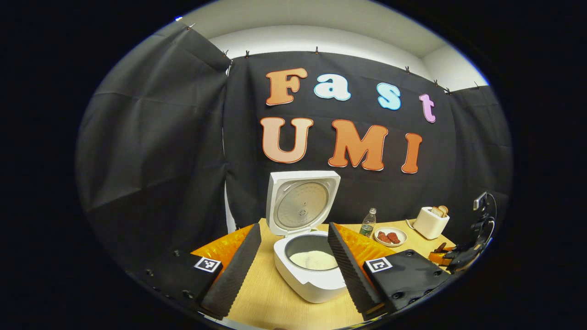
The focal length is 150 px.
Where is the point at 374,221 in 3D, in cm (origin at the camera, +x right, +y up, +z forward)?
(37.3, -28.6, 54.8)

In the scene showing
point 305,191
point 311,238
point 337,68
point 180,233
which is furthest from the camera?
point 337,68

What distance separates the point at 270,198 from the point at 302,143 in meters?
0.560

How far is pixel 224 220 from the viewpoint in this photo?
3.036 ft

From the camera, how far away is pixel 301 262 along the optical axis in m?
0.401

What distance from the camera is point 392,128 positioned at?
2.470ft

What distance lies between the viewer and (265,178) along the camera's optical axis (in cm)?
94.2

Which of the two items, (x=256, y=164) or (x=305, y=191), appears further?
(x=256, y=164)

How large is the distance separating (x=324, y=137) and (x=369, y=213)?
1.743 ft

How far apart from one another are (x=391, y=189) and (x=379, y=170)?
0.608ft

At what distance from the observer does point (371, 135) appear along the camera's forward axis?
781 mm

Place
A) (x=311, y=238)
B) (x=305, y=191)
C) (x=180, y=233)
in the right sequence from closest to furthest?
(x=305, y=191), (x=311, y=238), (x=180, y=233)

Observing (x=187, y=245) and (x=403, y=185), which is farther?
(x=403, y=185)

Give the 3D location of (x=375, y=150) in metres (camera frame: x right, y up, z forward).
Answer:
(0.509, 0.112, 0.789)

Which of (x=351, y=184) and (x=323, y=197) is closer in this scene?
(x=323, y=197)

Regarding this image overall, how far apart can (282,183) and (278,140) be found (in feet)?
1.867

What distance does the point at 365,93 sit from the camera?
75.2cm

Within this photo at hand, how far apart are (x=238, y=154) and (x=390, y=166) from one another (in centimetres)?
100.7

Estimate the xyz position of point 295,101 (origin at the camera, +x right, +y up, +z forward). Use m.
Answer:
(0.016, 0.456, 0.827)

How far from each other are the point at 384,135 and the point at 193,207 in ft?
3.996

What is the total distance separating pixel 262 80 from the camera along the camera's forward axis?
0.829 metres

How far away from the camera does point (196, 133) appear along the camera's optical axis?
2.161 feet

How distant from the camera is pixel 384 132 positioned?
0.764m
